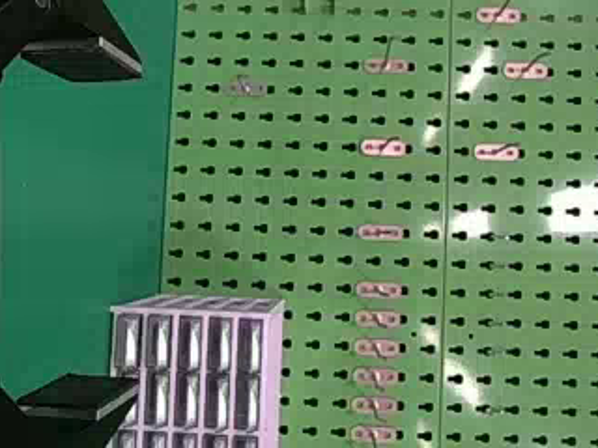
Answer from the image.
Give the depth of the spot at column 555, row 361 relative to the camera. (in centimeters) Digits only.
65.9
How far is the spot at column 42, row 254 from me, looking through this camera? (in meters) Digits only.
0.455
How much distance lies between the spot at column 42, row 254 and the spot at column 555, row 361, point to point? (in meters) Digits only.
0.777
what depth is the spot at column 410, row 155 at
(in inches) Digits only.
27.5
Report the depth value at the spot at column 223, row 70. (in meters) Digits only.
0.741
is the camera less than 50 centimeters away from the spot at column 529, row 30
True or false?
false
